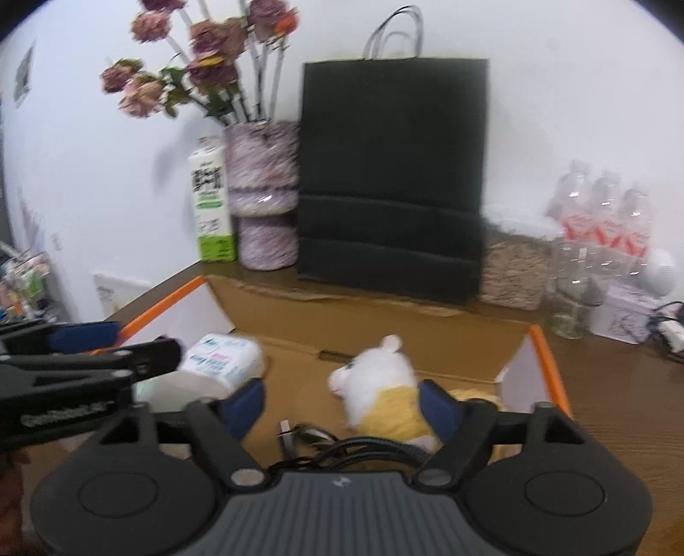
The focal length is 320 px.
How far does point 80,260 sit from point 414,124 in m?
1.32

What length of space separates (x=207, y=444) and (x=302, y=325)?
9.57 inches

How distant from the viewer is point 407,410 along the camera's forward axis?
0.18 metres

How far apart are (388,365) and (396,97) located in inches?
12.61

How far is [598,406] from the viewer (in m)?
0.23

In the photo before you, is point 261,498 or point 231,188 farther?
point 231,188

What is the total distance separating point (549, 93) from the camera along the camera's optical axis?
321 millimetres

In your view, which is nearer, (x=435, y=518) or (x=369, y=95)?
(x=435, y=518)

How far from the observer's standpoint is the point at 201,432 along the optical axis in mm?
72

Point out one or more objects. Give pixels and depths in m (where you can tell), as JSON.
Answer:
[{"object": "glass jar", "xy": [573, 299]}, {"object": "plush toy", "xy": [380, 385], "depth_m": 0.205}, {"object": "black paper bag", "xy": [393, 171], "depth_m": 0.373}, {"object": "black cable", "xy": [342, 449]}, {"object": "green-and-white carton", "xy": [211, 201], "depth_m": 0.503}, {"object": "woven container", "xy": [513, 273], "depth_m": 0.381}]

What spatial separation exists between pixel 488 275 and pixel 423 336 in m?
0.19

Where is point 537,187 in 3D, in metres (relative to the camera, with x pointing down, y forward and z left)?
(-0.190, 0.404, -0.304)

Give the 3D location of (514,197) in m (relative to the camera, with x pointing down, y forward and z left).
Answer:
(-0.176, 0.427, -0.270)

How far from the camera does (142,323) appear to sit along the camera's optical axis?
0.785 ft

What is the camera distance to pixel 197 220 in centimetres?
52.3

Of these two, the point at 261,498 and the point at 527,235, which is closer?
the point at 261,498

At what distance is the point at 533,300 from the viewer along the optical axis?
38.7 centimetres

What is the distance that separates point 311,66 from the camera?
1.114 ft
